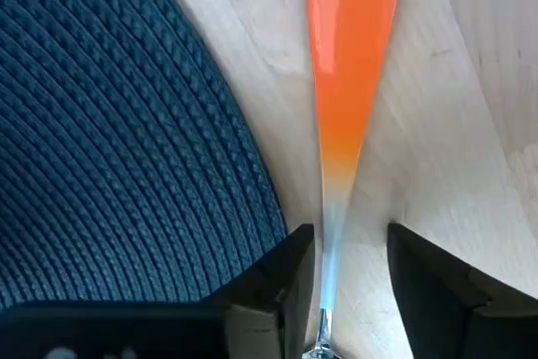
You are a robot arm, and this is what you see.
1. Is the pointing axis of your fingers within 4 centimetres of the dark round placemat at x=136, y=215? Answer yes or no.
no
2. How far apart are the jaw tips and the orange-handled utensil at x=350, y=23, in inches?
about 2.6 inches
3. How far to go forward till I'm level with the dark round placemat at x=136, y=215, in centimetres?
about 1.0 centimetres
